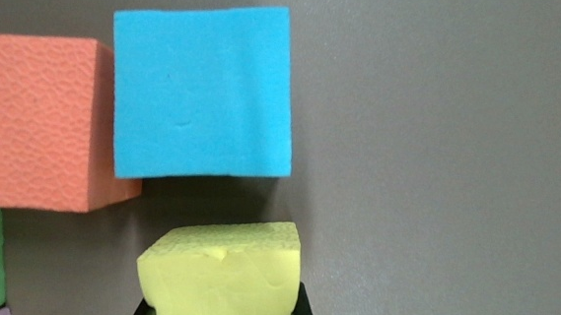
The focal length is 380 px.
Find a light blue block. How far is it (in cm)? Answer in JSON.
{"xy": [203, 76], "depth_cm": 13.1}
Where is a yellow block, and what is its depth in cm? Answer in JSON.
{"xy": [221, 283], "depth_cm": 12.7}
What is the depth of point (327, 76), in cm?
19.1
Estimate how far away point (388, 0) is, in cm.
19.0
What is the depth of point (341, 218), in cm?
19.0
